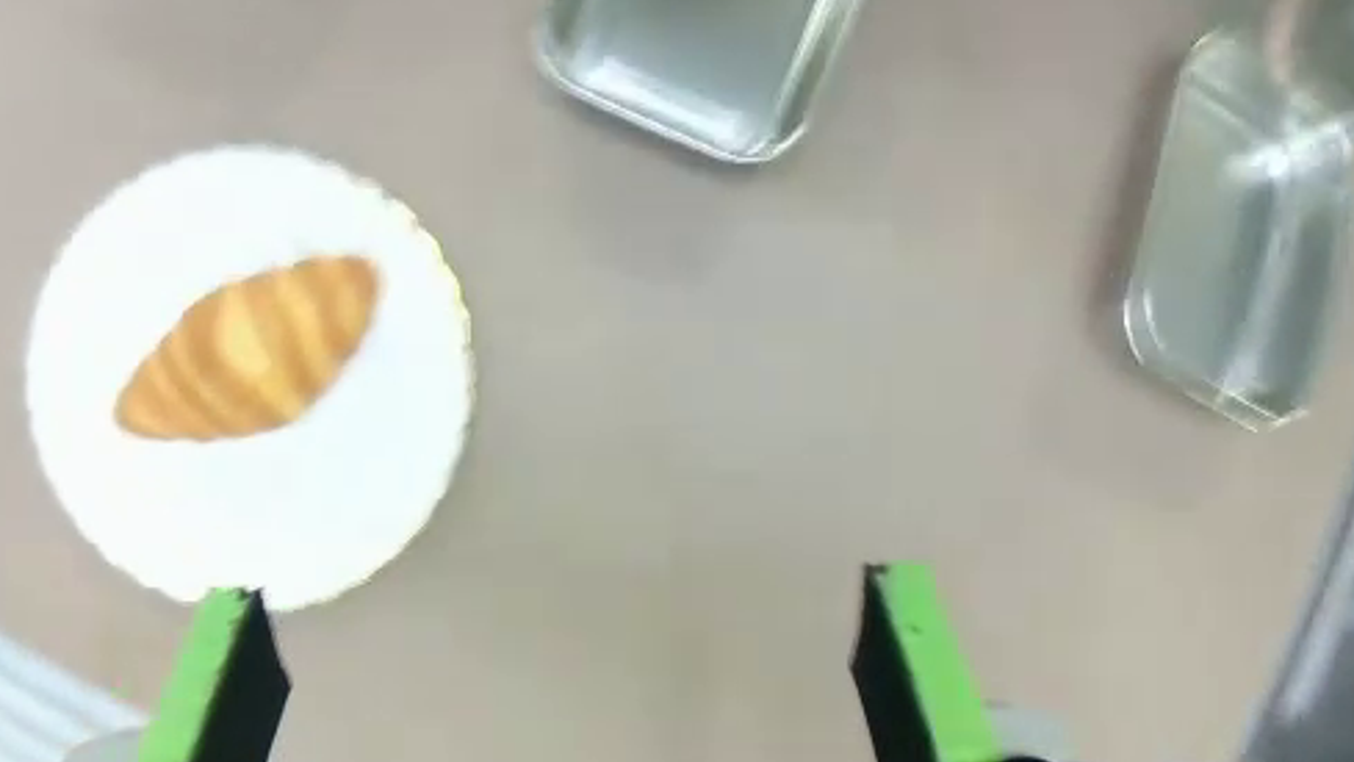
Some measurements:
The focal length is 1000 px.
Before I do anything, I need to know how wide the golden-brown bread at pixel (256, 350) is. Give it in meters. 0.067 m
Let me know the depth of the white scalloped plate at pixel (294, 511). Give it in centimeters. 46.2 cm
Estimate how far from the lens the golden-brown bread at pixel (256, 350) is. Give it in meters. 0.424 m
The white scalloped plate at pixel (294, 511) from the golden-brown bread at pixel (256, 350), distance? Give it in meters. 0.084 m
